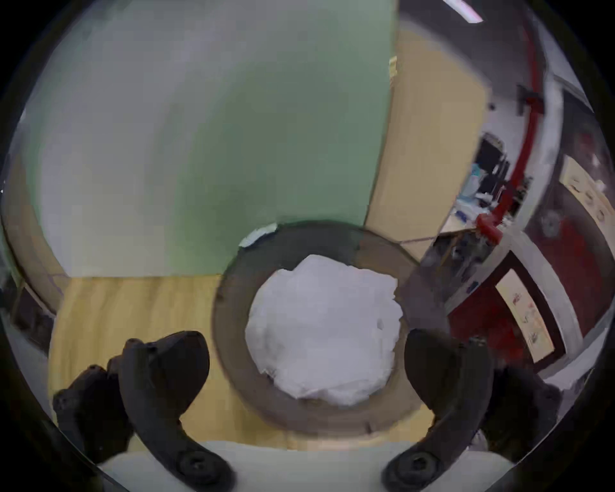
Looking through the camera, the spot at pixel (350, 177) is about 333 millimetres away.
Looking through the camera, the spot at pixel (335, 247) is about 388 millimetres away.
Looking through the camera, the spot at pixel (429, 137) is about 328 millimetres away.
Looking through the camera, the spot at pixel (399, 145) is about 332 millimetres away.
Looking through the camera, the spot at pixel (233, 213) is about 335 millimetres away.
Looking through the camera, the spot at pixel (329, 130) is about 269 millimetres away.
